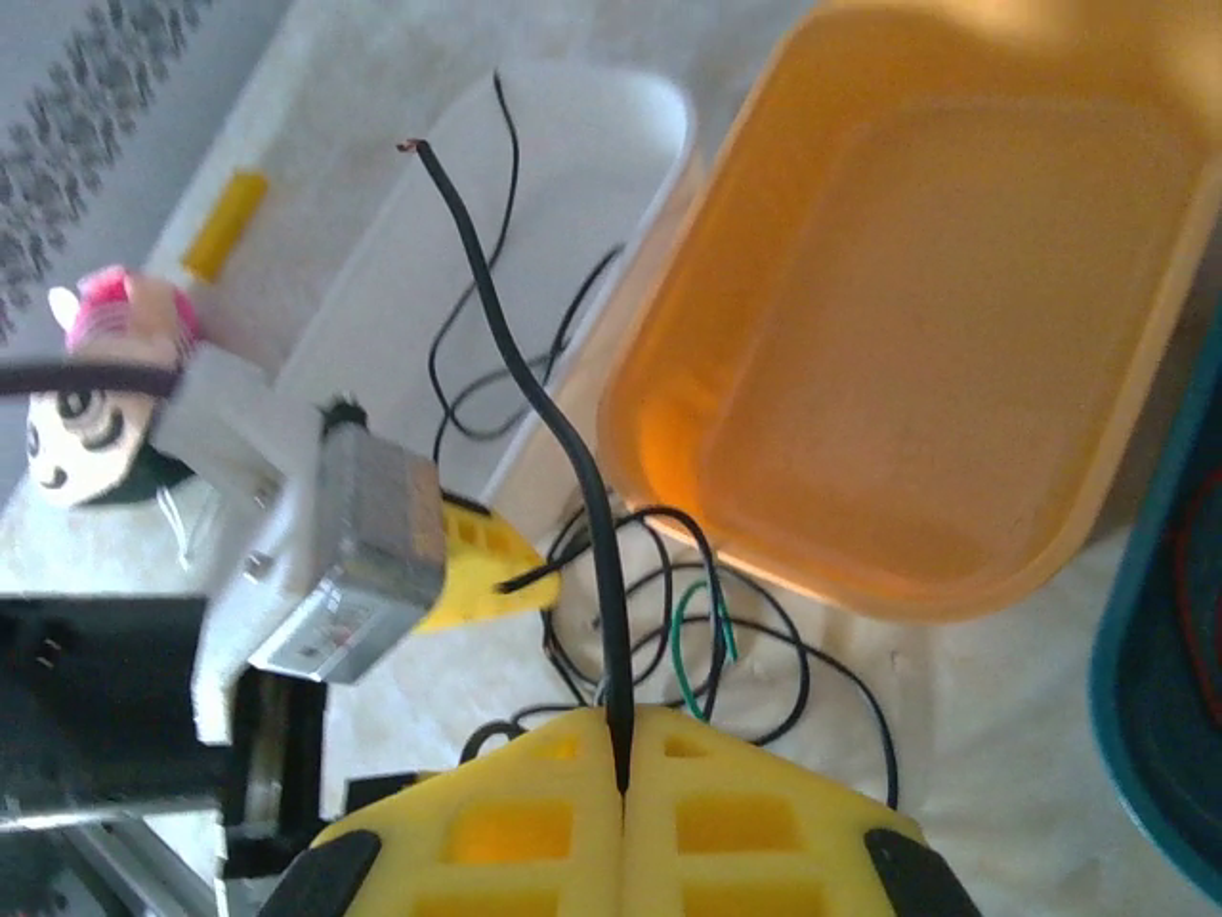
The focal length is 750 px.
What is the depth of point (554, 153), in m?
0.42
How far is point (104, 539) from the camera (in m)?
0.51
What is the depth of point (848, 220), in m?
0.33
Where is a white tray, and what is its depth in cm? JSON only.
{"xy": [604, 134], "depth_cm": 39.1}
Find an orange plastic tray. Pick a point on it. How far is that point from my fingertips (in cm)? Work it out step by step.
Where the fingertips would meet: pixel (616, 750), depth ≈ 9.3 cm
Orange plastic tray: pixel (884, 373), depth ≈ 30.0 cm
Forward = object depth - fingertip depth = 30.0 - 9.3 = 20.7 cm
Right of the fingertips ≈ 10.9 cm
Down from the fingertips ≈ -7.3 cm
Distance = √(forward² + right² + down²) = √(20.7² + 10.9² + (-7.3)²) = 24.5 cm
